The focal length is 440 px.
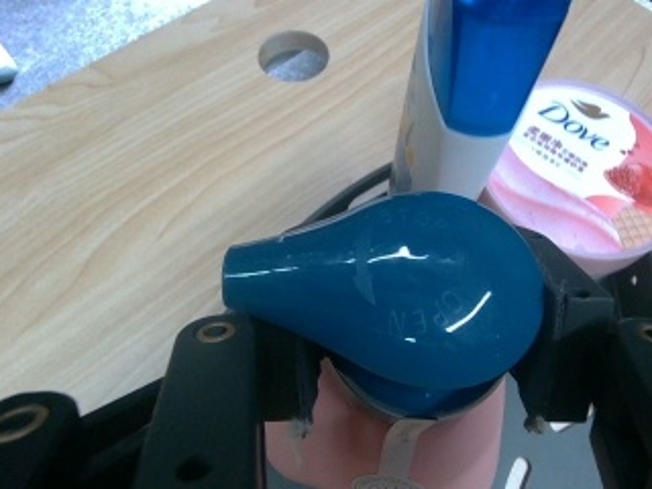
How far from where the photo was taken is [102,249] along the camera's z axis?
25.9 centimetres

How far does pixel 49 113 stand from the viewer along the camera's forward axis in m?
0.302

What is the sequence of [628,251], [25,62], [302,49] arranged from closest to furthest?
[628,251] → [302,49] → [25,62]

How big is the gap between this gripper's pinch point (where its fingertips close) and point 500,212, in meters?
0.091

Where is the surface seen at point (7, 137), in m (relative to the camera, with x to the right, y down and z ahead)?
(-0.197, -0.067, 0.294)

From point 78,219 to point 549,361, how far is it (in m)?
0.266

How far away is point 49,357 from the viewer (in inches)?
9.25

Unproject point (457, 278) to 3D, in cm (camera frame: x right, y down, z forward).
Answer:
(2.3, 0.6, 7.5)

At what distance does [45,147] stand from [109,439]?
0.276 m

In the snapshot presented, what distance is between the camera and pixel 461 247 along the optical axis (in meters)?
0.077

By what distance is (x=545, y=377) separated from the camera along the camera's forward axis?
78 mm

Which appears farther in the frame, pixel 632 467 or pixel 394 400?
pixel 394 400

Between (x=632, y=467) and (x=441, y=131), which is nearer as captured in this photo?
(x=632, y=467)

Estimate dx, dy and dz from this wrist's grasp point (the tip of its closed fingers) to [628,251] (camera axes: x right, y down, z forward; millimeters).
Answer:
(104, 1, 61)

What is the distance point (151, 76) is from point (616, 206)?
0.966 ft

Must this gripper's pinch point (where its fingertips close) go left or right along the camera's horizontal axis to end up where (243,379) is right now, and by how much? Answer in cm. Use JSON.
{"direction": "left", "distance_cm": 3.2}

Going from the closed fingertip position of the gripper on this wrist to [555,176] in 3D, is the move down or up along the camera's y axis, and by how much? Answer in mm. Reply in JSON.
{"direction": "up", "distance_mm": 32}

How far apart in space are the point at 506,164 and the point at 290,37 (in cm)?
21.2

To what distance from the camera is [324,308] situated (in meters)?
0.078

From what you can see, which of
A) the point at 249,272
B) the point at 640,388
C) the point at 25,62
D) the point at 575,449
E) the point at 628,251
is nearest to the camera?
the point at 640,388

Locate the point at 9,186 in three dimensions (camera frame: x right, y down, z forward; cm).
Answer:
(-18.6, -3.4, 27.9)

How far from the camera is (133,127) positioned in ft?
0.968

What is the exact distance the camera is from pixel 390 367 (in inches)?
3.04

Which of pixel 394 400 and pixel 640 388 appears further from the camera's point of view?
pixel 394 400

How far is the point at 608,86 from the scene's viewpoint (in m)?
0.298

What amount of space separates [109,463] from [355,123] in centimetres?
25.6
